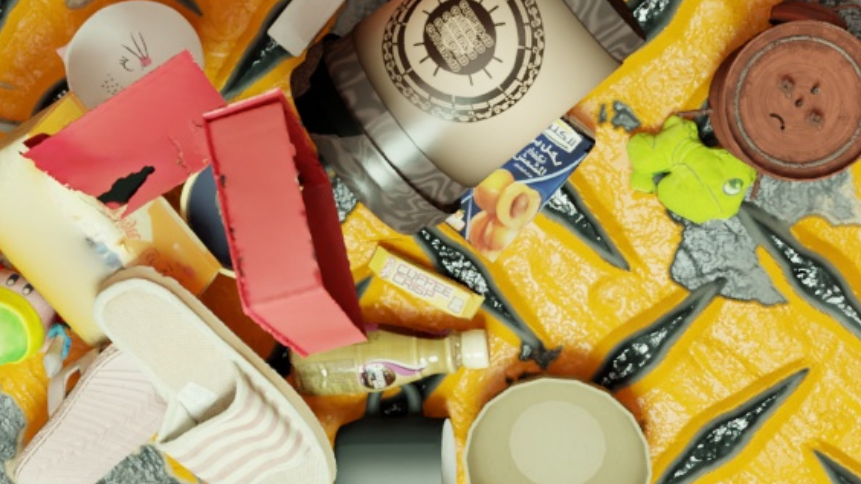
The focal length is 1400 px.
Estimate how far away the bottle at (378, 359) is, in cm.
118.8
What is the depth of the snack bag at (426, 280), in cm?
118.8
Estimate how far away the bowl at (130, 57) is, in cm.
117.7
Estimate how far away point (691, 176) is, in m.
1.093
